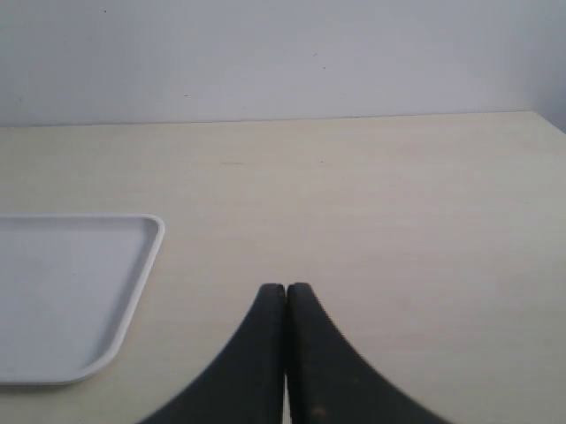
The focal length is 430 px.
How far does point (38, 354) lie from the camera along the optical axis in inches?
12.29

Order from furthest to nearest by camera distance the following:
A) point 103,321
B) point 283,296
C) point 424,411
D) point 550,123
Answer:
point 550,123
point 103,321
point 283,296
point 424,411

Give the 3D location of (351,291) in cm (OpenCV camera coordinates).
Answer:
(5.7, 8.0, 35.5)

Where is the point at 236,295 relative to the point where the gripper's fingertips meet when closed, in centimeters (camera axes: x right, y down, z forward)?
(-3.8, 4.9, 23.5)

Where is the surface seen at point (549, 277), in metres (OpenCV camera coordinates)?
(0.222, 0.070, 0.364)

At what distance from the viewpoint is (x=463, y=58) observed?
23.63 inches

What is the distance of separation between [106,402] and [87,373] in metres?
0.027

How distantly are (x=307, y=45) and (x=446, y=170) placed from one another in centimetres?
24.4

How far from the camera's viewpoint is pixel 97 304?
1.151 ft

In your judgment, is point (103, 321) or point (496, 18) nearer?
point (103, 321)

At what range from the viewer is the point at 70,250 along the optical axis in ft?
1.322

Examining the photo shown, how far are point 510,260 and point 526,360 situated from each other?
106 mm

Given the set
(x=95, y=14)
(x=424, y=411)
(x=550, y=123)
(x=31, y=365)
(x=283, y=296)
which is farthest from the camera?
(x=550, y=123)

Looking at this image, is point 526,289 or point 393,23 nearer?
point 526,289

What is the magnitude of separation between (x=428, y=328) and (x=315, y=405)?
0.941 feet

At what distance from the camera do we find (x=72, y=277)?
37.5cm

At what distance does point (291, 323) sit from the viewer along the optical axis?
9.6 centimetres

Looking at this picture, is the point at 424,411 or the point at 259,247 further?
the point at 259,247

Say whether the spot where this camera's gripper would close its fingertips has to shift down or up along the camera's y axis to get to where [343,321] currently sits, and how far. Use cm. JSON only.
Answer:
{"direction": "down", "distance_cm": 6.3}

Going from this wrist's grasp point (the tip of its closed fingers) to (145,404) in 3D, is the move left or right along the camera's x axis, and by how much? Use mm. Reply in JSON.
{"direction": "left", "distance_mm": 88}

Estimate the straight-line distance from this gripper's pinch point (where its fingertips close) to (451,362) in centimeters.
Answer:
22.7

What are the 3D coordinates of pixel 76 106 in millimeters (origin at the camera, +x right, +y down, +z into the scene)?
(-296, -126, 633)

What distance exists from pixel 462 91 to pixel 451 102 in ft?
0.070

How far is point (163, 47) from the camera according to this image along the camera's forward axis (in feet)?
1.921

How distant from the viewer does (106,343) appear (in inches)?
12.62

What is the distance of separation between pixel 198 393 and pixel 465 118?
0.648 metres

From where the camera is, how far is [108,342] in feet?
1.051
